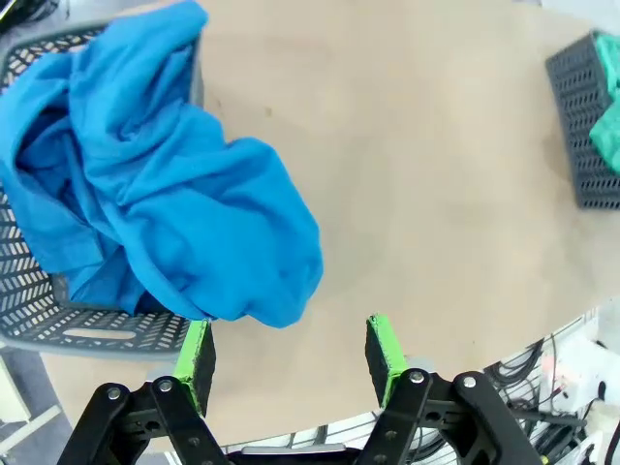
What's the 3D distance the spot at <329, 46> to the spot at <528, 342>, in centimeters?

That's roughly 53.4 centimeters.

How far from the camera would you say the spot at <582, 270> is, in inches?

Roughly 19.4 inches from the viewpoint.

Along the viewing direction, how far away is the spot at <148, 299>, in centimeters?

Maybe 35.7 centimeters.

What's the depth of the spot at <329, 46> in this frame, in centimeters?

Somewhere near 40.0 centimeters.

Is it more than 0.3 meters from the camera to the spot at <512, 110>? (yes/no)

yes

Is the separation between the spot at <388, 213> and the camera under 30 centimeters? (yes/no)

no

